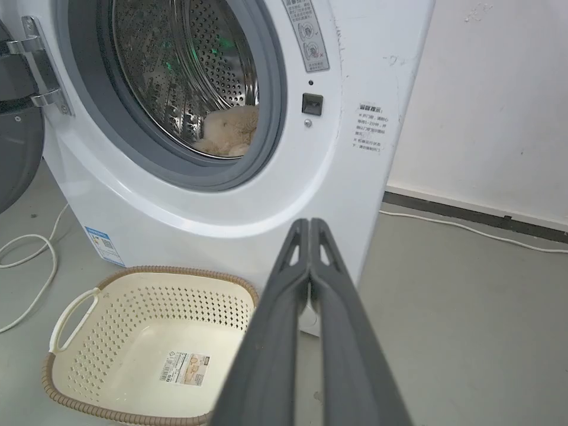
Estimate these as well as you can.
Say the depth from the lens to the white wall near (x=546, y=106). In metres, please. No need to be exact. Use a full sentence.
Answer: Relative to the camera, the white wall near (x=546, y=106) sits at a depth of 0.69 m.
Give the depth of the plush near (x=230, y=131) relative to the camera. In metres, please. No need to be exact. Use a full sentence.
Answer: From the lens, the plush near (x=230, y=131) is about 0.62 m away.
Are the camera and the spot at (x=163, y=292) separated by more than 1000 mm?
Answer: no
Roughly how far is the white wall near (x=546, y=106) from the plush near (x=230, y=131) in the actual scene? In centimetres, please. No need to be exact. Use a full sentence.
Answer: The distance of the white wall near (x=546, y=106) from the plush near (x=230, y=131) is about 78 cm.
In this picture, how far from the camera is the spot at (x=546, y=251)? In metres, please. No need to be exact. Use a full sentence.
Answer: Relative to the camera, the spot at (x=546, y=251) sits at a depth of 0.78 m.
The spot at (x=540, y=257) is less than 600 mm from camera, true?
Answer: no
